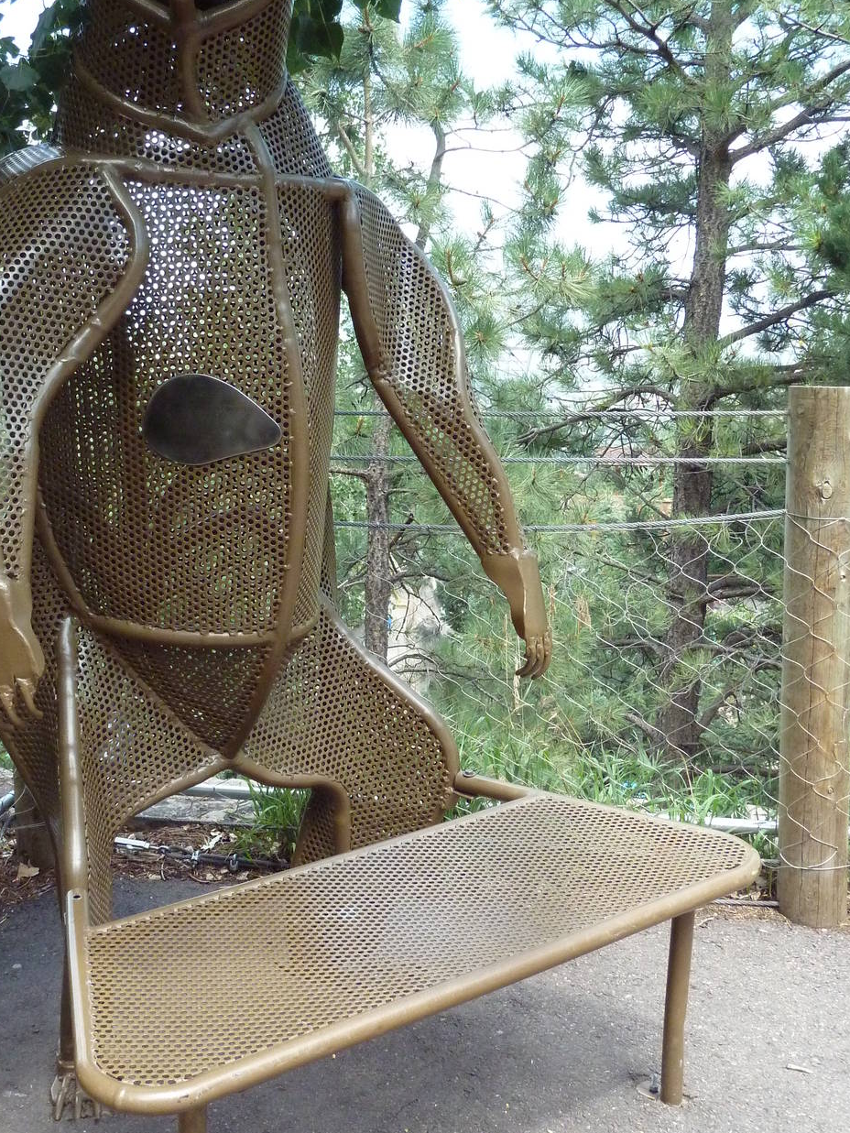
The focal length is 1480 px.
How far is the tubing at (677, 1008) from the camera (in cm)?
247.2
